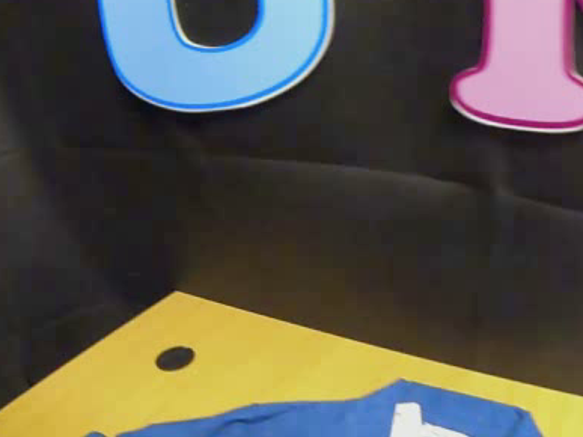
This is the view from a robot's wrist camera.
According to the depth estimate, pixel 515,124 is 34.9 centimeters from the camera.
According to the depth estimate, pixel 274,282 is 61.1 centimeters from the camera.
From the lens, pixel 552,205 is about 36.6 centimeters away.
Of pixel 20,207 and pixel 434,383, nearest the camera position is pixel 434,383.
